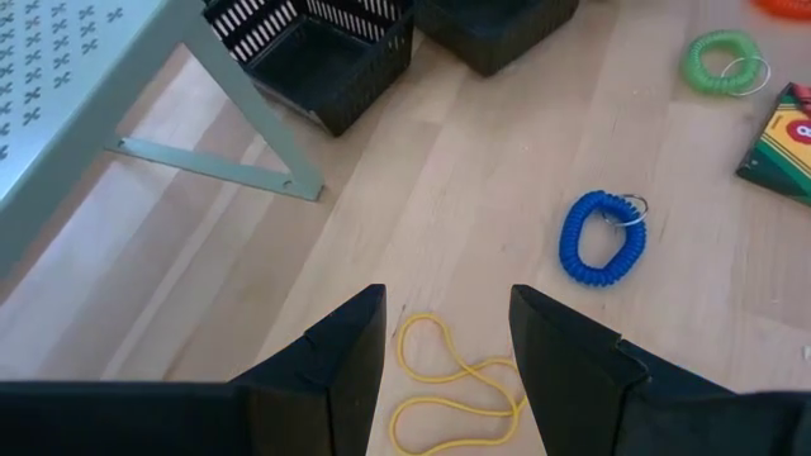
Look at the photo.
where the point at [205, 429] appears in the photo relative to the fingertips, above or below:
Below.
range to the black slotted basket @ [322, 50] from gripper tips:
0.309m.
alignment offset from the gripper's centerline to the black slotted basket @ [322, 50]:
0.085m left; 0.083m up.
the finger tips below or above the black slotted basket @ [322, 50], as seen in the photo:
Below.
